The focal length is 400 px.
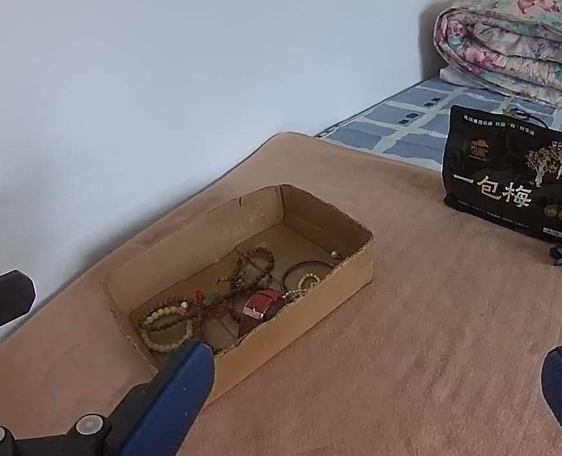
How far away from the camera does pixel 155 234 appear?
1.825ft

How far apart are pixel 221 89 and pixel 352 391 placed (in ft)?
1.64

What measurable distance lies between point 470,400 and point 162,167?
1.687 feet

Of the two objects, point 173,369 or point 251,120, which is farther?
point 251,120

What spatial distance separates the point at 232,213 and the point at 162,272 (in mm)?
112

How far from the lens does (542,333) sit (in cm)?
32.7

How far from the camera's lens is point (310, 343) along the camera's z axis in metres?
0.38

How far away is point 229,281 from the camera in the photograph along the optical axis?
0.45m

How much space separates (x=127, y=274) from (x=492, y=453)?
1.299ft

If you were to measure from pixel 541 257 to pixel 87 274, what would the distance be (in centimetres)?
60.0

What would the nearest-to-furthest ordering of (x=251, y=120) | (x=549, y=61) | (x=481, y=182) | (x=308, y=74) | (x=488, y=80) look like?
(x=481, y=182) → (x=251, y=120) → (x=308, y=74) → (x=549, y=61) → (x=488, y=80)

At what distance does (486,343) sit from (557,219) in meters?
0.21

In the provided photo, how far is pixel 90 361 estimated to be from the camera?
39.0 cm

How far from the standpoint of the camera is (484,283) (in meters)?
0.40

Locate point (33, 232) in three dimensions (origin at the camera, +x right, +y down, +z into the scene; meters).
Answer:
(-0.335, 0.006, 0.456)

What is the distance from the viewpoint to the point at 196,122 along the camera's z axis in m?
0.61

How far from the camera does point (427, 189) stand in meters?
0.57

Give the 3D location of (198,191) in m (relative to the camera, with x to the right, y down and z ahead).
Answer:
(-0.140, -0.060, 0.656)

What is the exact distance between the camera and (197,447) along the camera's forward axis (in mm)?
300

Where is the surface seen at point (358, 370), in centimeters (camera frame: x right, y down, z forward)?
(6.6, 13.0, 34.2)

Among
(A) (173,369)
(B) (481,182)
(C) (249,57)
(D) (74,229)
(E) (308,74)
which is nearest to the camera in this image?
(A) (173,369)

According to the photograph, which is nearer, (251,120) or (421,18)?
(251,120)

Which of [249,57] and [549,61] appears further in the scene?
[549,61]
